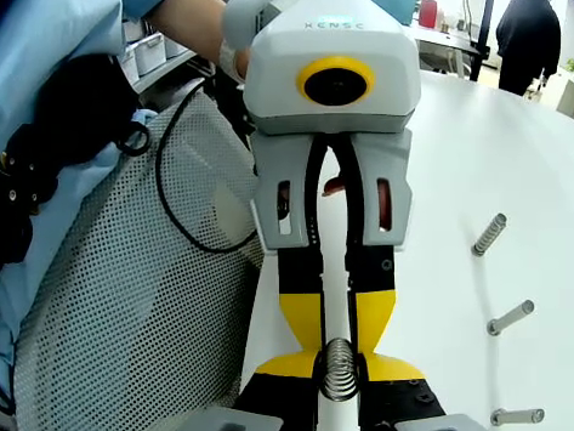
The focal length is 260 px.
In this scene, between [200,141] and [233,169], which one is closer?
[200,141]

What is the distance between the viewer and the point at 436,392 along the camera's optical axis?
14.5 centimetres

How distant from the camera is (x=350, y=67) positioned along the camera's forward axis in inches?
2.81

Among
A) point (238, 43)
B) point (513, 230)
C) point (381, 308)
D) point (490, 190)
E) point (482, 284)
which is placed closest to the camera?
point (238, 43)

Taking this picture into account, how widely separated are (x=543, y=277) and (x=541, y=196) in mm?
165

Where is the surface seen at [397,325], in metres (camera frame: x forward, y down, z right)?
(0.190, 0.095, 0.091)

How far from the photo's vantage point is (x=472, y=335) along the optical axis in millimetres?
167

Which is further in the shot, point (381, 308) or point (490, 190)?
point (490, 190)

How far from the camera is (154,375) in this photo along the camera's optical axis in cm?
15.9

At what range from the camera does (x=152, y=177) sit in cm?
20.4

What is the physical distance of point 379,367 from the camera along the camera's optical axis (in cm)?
8.8

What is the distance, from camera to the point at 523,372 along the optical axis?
126mm

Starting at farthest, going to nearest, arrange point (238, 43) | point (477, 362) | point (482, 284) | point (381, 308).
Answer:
point (482, 284) → point (477, 362) → point (381, 308) → point (238, 43)

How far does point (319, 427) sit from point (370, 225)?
161 millimetres

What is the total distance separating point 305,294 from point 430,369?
14.3 cm

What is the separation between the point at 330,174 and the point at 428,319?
0.209 meters

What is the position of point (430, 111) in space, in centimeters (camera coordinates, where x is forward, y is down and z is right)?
(42.2, -21.3, 27.3)

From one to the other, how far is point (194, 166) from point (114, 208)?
0.294 feet

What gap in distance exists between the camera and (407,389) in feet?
0.225

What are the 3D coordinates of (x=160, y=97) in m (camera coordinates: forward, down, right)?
(1.523, -0.817, -0.918)

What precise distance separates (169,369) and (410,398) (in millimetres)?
190

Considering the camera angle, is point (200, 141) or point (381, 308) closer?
point (381, 308)

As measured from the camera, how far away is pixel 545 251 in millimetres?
196
